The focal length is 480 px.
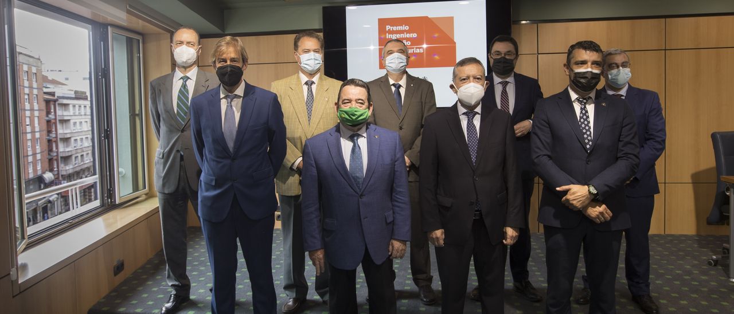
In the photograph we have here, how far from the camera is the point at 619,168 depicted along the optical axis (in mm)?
2395

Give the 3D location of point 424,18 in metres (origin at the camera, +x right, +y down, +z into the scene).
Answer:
(0.62, -1.51, 5.21)

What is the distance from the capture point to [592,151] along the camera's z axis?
245cm

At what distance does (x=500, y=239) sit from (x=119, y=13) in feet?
11.5

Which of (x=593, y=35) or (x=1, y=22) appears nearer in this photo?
(x=1, y=22)

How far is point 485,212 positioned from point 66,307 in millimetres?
2666

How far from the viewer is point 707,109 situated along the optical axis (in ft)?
16.4

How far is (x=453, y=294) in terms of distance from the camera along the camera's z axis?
249cm

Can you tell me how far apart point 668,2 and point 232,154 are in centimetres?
492

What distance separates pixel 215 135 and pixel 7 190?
1158 millimetres

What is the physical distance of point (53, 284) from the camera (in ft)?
9.55

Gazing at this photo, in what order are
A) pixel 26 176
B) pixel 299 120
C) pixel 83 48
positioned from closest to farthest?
pixel 299 120, pixel 26 176, pixel 83 48

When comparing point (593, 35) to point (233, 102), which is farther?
point (593, 35)

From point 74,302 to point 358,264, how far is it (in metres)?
2.09

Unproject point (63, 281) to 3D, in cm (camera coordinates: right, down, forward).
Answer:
(-191, 79, 301)

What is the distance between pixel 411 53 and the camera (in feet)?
17.3

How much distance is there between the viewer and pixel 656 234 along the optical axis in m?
5.09

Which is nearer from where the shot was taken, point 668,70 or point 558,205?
point 558,205

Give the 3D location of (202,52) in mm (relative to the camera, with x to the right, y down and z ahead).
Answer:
(-1905, -1209, 5531)

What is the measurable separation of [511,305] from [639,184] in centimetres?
110

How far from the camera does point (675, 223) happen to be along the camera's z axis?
5.11 metres

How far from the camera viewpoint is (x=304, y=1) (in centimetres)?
538

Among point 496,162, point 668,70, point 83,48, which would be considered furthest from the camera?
point 668,70
